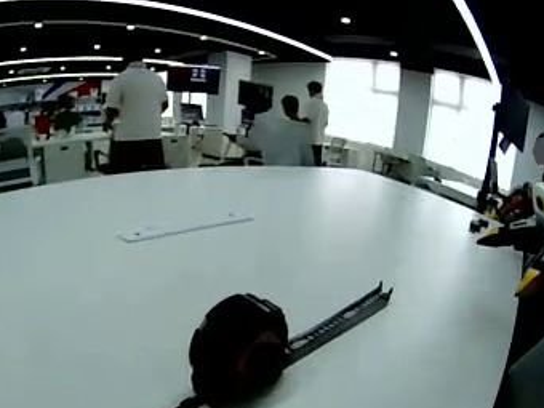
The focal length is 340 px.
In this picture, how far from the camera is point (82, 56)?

Maybe 578.5 cm.

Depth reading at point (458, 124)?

That's 519.7 cm.

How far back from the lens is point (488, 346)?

Point (488, 346) sits about 38.7 cm away.

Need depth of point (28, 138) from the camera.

It's 243.5 cm away.

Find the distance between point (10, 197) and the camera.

I'd estimate 76.1 cm.

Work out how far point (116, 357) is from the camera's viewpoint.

26.7 cm.

